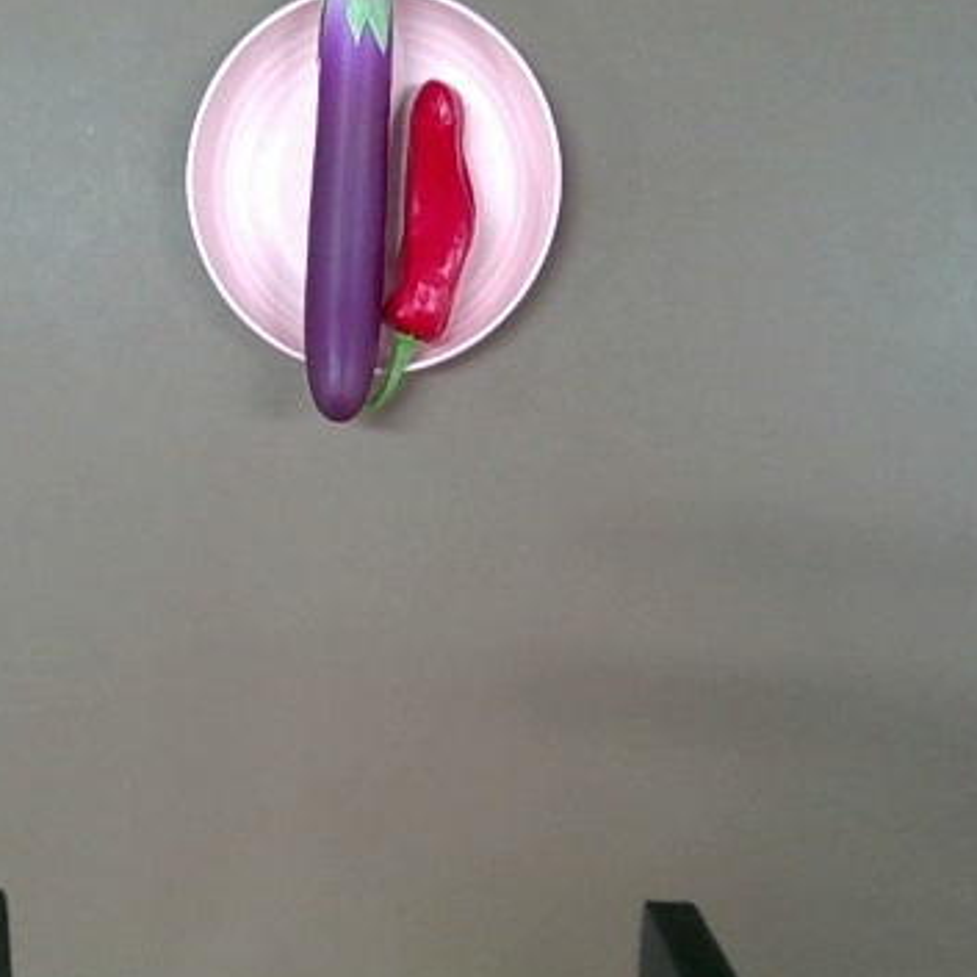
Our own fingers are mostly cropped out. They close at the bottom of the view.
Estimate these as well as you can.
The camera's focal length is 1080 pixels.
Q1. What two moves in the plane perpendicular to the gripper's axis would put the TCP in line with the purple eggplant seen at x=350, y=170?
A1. Left: 0.012 metres, up: 0.221 metres.

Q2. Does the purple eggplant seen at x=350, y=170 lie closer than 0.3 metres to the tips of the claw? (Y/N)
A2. N.

